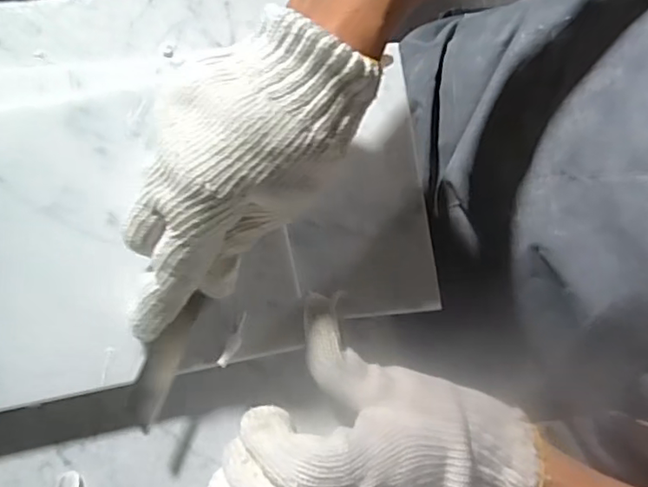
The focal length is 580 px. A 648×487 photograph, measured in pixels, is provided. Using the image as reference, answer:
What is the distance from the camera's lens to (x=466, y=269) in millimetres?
404

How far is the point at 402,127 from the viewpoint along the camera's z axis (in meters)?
0.32

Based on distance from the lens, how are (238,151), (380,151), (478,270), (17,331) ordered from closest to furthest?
(238,151)
(17,331)
(380,151)
(478,270)

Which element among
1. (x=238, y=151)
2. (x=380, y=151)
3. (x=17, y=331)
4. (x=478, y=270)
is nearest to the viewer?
(x=238, y=151)

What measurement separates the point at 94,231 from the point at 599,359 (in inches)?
9.97

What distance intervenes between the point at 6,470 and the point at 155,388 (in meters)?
0.09

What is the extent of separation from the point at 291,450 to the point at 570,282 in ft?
0.55

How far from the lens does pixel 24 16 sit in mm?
319

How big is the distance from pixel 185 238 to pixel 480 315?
229 mm

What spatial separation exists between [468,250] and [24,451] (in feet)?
0.95

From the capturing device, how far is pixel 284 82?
0.23 m

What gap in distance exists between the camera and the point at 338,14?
0.24 meters

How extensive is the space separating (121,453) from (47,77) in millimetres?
203

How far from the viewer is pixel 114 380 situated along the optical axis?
0.27 metres

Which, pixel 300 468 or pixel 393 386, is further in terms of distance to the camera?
pixel 393 386

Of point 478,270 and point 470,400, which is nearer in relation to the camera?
point 470,400

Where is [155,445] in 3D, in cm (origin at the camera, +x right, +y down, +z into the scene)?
(-8.4, 10.0, 28.7)

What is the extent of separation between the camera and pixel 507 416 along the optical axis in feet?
0.97

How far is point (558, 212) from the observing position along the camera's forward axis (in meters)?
0.31

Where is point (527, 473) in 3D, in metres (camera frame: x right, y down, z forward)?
(0.092, 0.104, 0.279)

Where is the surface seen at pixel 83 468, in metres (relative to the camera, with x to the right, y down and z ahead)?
(-0.119, 0.111, 0.281)

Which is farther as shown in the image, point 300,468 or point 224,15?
point 224,15

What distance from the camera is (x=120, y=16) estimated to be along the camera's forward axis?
32.7 centimetres
